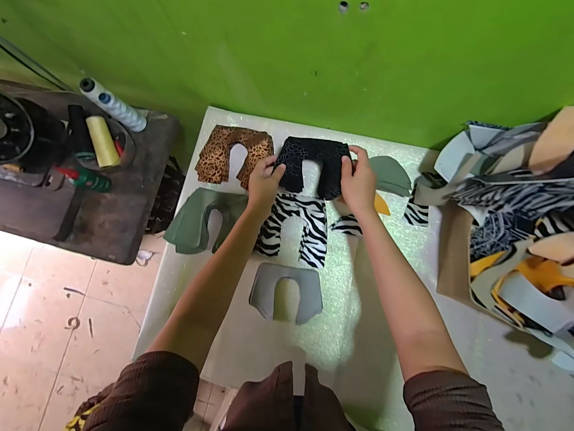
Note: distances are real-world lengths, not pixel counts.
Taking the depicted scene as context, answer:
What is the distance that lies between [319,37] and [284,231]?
13.88 inches

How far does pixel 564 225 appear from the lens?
0.40 m

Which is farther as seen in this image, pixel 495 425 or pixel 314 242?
pixel 314 242

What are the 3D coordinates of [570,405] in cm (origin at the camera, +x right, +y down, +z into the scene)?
(52.2, 34.8, 44.9)

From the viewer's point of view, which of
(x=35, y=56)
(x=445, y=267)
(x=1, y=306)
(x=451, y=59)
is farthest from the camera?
(x=1, y=306)

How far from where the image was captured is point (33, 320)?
128.9cm

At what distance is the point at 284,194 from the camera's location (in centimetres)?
56.1

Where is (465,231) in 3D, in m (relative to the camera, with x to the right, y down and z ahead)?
(0.318, 0.029, 0.435)

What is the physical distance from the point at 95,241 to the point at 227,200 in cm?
35.1

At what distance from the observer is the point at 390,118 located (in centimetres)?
48.8

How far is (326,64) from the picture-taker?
0.39m

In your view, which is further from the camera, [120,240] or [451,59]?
[120,240]

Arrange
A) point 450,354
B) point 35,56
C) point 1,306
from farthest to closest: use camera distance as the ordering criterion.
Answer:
point 1,306 → point 35,56 → point 450,354

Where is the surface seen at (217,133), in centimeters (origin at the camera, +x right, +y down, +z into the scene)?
(-16.0, -19.0, 56.5)

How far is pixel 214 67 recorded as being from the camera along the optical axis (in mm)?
483

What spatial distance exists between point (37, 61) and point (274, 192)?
0.66m

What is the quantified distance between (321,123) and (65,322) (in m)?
1.60

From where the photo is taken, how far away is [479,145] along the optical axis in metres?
0.48

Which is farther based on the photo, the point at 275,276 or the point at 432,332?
the point at 275,276

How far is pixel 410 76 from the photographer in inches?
15.29

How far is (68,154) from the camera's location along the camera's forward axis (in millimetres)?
595

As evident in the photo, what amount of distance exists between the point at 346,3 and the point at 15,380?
2.01m

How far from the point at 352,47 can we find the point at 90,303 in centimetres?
163.1
